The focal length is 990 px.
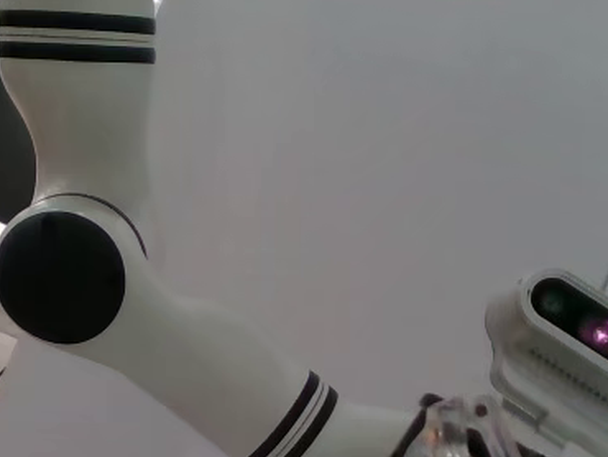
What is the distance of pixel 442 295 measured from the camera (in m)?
0.83

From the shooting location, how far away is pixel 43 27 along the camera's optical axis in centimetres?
46.8

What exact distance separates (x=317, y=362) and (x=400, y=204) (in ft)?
0.49

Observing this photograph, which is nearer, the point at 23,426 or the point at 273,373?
the point at 273,373

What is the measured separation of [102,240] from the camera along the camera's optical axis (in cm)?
45.8

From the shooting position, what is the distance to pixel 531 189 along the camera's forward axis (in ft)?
2.74

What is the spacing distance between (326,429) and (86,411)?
1.294 feet

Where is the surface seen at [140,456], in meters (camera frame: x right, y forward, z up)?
(-0.140, 0.838, -0.195)

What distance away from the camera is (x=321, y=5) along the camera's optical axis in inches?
33.79

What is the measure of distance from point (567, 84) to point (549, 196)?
3.65 inches

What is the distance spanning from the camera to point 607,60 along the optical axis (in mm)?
838

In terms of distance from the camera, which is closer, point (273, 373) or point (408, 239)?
point (273, 373)

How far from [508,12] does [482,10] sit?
21 mm

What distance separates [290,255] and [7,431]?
29.0 cm

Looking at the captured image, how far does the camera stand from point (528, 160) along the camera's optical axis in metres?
0.84

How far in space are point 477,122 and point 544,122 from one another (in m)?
0.05

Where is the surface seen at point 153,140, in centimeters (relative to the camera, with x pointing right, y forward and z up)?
(-13.0, 85.7, 7.6)

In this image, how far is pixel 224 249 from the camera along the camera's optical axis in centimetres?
84.7

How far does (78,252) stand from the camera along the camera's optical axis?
456 millimetres

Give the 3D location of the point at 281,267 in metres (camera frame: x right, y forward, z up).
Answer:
(-0.019, 0.843, -0.033)
